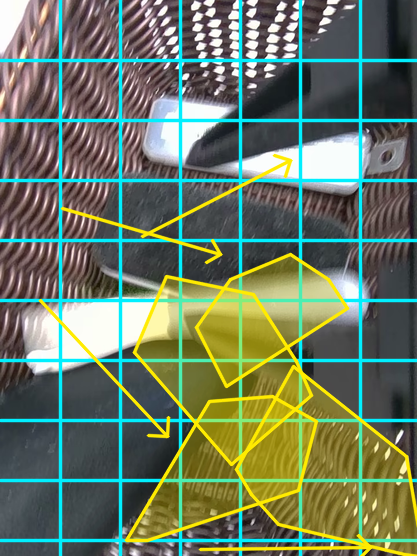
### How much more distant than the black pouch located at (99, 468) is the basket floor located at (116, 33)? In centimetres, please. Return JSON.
{"value_cm": 4.9}

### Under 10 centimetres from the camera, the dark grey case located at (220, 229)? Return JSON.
{"value": false}

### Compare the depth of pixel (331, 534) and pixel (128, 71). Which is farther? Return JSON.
{"value": "pixel (128, 71)"}

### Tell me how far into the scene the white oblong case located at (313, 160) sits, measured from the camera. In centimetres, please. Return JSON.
{"value_cm": 21.3}

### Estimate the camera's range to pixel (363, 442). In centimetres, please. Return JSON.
{"value_cm": 14.9}

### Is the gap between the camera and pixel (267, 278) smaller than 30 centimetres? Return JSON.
{"value": true}

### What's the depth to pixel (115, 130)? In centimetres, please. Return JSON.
{"value_cm": 21.3}

